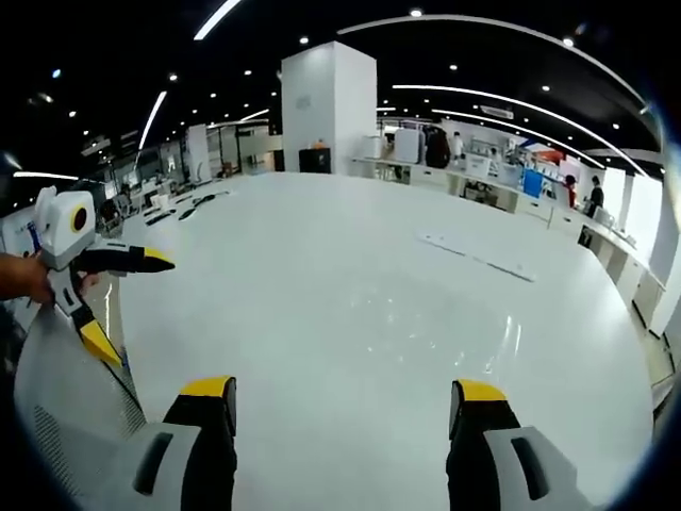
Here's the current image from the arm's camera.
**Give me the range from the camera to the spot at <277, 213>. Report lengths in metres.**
0.659 metres

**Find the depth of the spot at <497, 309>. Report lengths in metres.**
0.296 metres

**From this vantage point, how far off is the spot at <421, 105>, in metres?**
4.371 metres

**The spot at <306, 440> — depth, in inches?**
6.3 inches

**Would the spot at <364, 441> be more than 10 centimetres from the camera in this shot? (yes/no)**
yes

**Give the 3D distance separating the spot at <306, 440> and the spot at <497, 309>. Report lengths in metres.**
0.325 metres

